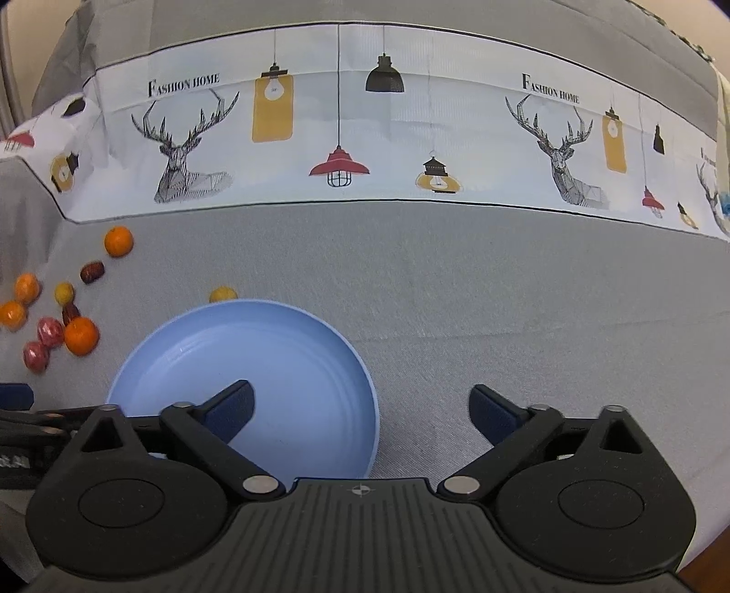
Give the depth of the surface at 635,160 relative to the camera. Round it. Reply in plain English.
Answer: Somewhere near 47cm.
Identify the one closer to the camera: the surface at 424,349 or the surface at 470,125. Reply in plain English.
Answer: The surface at 424,349 is in front.
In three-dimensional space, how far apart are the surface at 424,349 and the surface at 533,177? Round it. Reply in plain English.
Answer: Approximately 38cm.
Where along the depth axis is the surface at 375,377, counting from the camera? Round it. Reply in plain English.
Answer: 25cm.
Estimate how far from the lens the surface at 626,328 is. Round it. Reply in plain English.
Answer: About 29cm.
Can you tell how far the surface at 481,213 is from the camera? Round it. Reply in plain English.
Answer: Around 41cm.
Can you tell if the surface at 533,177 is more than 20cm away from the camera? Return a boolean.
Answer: true
